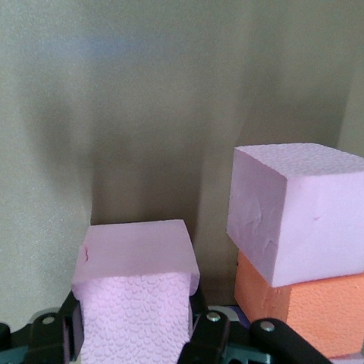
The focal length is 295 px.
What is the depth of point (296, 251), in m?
0.151
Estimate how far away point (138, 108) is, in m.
0.169
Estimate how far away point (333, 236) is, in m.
0.152
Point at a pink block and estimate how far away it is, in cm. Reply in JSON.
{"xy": [134, 296], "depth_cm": 13.1}
